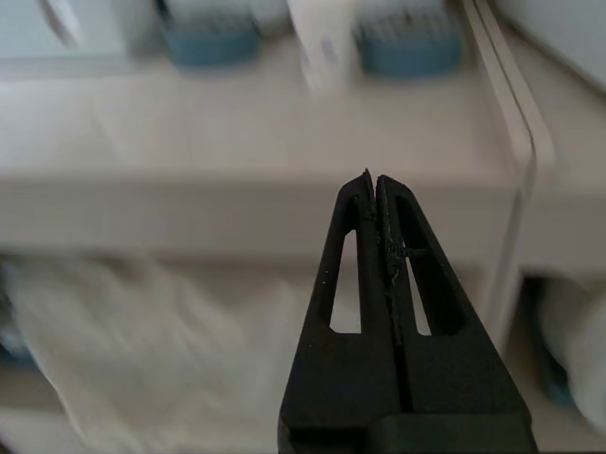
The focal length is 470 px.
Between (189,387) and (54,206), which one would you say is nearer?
(54,206)

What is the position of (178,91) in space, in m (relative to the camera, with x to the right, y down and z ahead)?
(-0.143, -0.157, 0.546)

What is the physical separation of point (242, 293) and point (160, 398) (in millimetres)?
252

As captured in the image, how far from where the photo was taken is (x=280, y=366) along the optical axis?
695mm

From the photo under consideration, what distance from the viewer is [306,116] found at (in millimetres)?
469

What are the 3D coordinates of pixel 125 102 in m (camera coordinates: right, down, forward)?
(-0.197, -0.140, 0.532)

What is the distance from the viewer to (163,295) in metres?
0.721

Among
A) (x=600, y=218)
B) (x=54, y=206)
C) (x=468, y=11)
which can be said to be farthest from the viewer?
(x=468, y=11)

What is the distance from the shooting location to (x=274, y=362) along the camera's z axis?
0.698m

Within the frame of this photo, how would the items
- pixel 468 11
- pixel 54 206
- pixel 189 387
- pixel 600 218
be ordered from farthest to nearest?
pixel 189 387 → pixel 468 11 → pixel 54 206 → pixel 600 218

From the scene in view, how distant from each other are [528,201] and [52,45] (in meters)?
0.610

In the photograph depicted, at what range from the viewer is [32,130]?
0.499 meters

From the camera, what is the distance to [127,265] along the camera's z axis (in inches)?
30.02

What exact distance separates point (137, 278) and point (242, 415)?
26.8 cm

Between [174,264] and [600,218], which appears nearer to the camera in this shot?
[600,218]

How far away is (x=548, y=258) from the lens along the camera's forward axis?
1.337ft

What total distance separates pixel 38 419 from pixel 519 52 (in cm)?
91.5

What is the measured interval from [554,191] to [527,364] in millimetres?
511

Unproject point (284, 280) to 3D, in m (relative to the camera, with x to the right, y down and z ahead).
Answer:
(-0.025, 0.076, 0.674)

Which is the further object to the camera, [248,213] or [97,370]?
[97,370]

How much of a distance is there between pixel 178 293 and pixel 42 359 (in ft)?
0.881

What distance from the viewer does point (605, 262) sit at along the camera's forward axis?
39.7 centimetres

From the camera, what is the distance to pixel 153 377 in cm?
78.7
